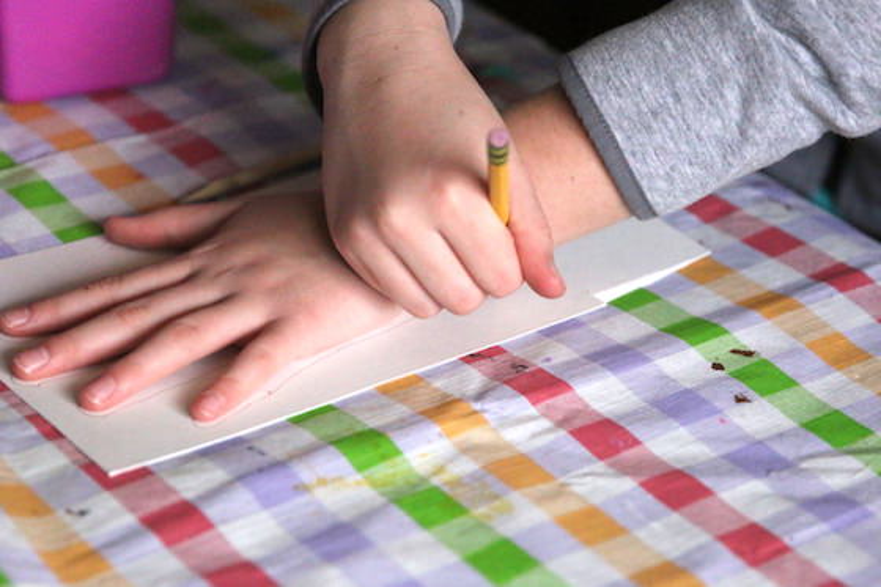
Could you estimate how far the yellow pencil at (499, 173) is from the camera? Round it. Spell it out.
seventy-six centimetres
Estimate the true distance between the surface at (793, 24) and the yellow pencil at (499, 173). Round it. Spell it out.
sixteen centimetres
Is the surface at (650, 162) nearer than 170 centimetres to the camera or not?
yes
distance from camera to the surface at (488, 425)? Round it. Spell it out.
seventy-eight centimetres
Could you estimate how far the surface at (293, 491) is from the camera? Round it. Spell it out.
seventy-four centimetres
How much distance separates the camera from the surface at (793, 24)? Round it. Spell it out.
eighty-three centimetres
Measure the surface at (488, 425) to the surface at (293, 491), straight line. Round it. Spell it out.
nine centimetres
